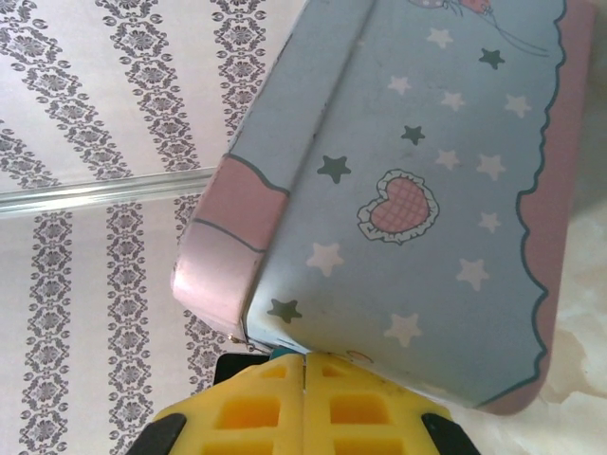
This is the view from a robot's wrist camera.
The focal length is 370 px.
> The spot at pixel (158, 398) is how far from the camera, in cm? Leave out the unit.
63.8
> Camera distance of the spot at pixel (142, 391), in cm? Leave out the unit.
63.9
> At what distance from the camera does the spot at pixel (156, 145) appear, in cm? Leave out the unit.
68.9
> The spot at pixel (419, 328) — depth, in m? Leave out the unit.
0.078
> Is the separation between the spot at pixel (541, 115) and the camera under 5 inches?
Yep.
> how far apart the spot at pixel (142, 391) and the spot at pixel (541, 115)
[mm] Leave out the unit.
711
